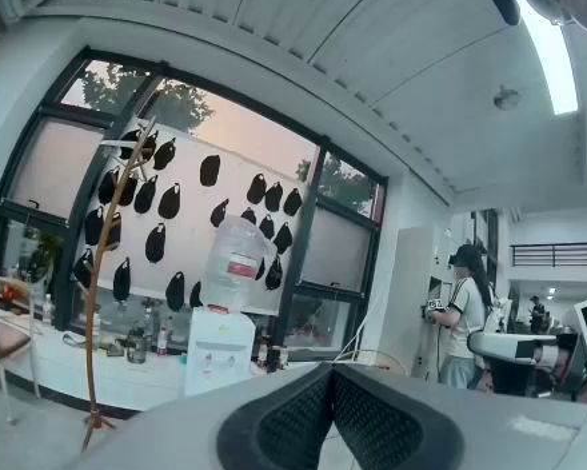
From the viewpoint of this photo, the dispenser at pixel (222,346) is 3 ft away.
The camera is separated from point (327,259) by 6 ft.
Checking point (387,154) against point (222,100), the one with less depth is point (222,100).
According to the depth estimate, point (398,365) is 5 ft from the camera.
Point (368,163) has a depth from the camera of 7 ft.
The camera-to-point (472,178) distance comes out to 7 ft.
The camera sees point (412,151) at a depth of 7 ft.
